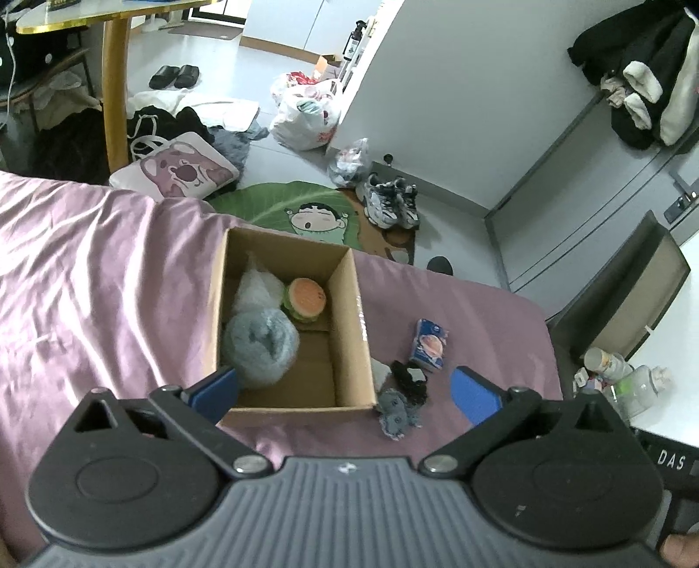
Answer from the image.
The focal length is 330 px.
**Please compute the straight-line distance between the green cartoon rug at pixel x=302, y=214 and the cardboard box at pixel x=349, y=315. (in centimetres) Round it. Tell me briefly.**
roughly 82 cm

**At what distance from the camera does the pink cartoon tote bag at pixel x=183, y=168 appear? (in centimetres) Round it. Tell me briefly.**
Estimated at 89 cm.

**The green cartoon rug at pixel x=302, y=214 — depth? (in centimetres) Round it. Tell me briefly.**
Somewhere near 112 cm.

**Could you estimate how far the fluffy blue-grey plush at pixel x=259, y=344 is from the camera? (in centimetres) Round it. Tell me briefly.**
31 cm.

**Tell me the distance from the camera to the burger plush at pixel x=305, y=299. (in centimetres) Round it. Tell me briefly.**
Approximately 39 cm.

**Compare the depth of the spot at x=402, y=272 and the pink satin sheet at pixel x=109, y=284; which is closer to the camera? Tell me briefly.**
The pink satin sheet at pixel x=109, y=284 is closest.

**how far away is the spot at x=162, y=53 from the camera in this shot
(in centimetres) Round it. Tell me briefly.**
I'd estimate 141 cm.

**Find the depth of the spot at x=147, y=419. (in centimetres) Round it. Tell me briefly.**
Maybe 8 cm.

